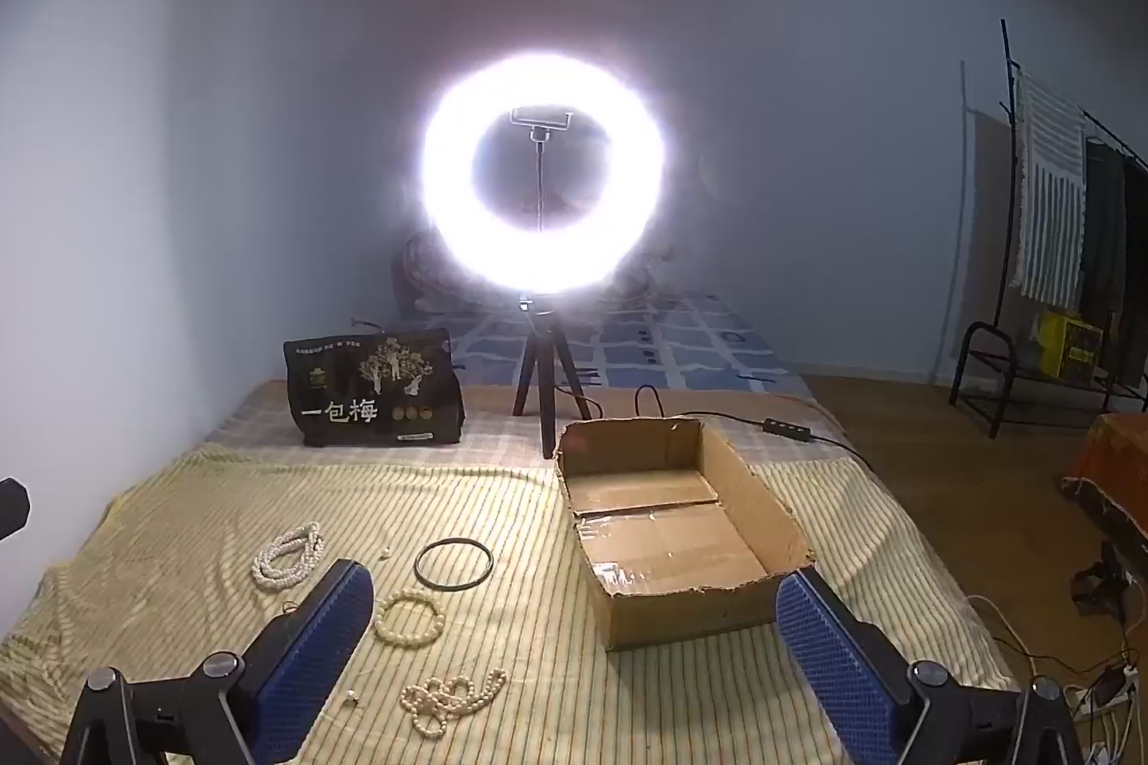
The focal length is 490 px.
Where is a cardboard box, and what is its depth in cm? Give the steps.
Position in the image: (687, 544)
Edges: (582, 545), (773, 495)
Size in the image = sqrt((773 - 582)**2 + (545 - 495)**2) = 197 px
True size ~ 18.0 cm
Depth = focal length * true size / size in the image = 490 * 18.0 / 197 = 44.8 cm
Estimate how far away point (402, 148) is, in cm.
122.9
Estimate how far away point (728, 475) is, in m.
0.482
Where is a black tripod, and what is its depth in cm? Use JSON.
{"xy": [547, 340], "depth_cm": 59.9}
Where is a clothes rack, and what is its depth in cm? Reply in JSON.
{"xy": [988, 405], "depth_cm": 155.3}
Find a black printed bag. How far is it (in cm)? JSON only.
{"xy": [388, 387], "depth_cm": 59.5}
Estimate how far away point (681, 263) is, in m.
1.733
